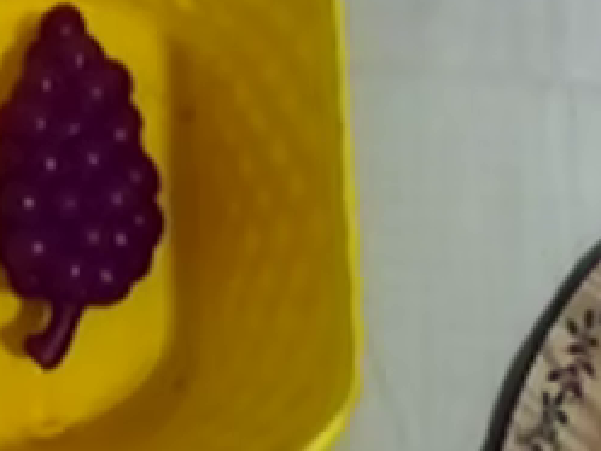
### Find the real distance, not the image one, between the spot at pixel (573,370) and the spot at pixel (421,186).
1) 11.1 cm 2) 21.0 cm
1

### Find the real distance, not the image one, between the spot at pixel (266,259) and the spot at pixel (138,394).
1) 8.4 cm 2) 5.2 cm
1

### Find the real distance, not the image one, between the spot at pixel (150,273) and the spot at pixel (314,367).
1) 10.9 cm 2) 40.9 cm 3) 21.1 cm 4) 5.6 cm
1

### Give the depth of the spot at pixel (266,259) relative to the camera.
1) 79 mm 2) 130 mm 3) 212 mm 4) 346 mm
4

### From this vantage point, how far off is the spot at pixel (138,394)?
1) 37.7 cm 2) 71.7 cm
1

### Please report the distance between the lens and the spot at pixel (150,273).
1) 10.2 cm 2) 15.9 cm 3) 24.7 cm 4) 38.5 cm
4

